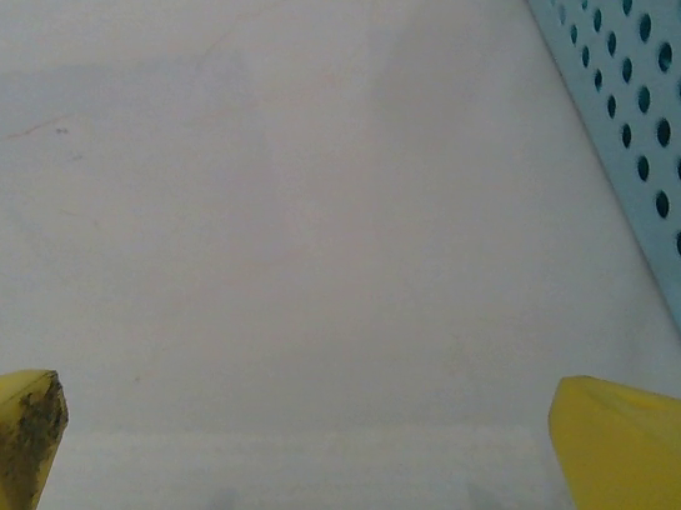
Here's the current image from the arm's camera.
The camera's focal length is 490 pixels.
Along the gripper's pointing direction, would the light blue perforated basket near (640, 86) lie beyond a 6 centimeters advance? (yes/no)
Yes.
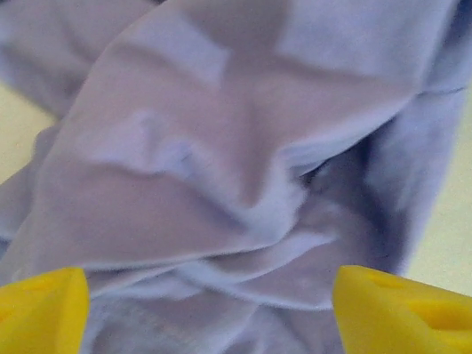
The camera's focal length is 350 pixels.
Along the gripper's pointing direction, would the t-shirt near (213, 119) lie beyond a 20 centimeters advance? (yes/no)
No.
